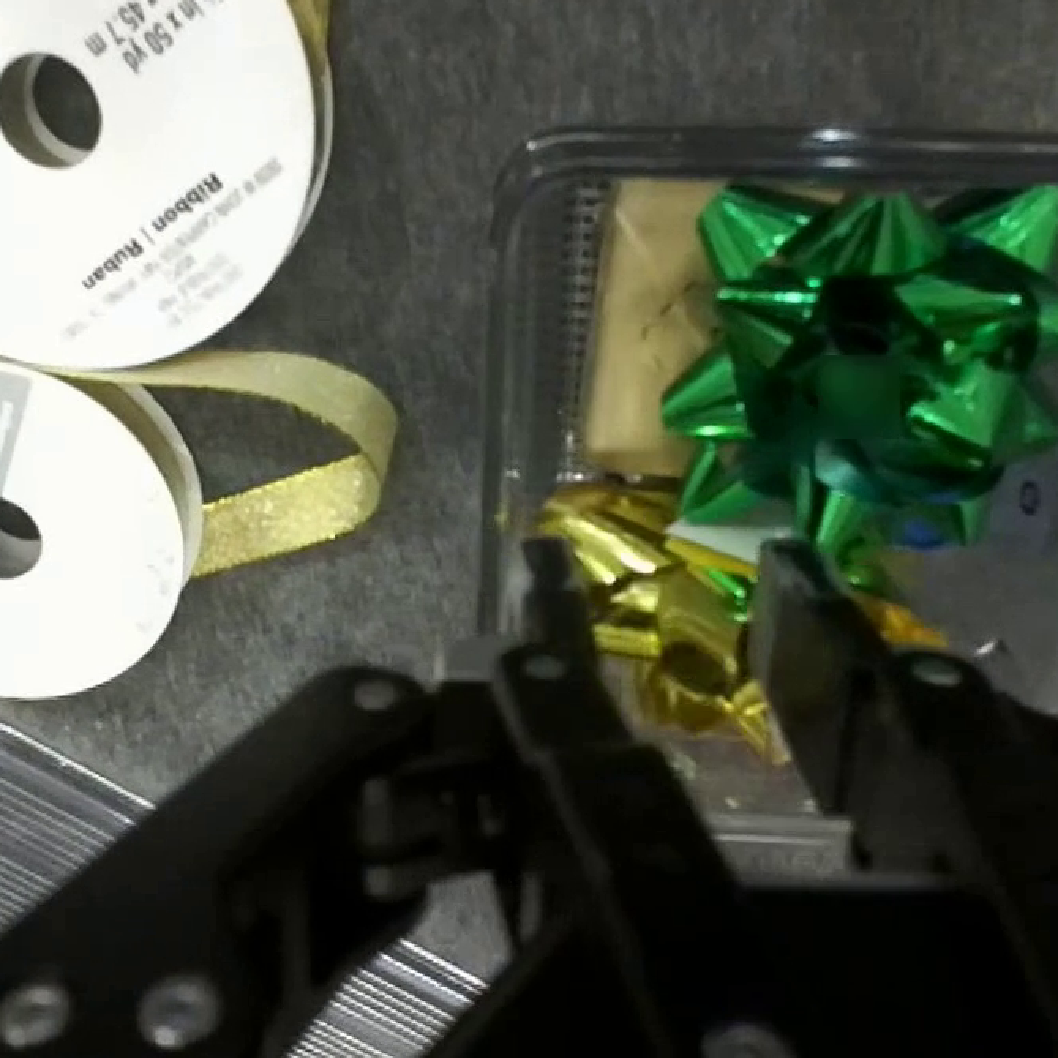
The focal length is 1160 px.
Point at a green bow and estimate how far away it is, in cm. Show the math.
Pixel: (858, 405)
Opposite edges: (670, 388), (1042, 388)
Span in the image = 1042 - 670 = 372 px
Physical span ≈ 5.5 cm
Distance = focal length · physical span / span in the image = 1160 · 5.5 / 372 = 17.2 cm
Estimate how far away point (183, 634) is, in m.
0.285
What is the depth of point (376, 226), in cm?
24.0
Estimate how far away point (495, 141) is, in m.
0.232
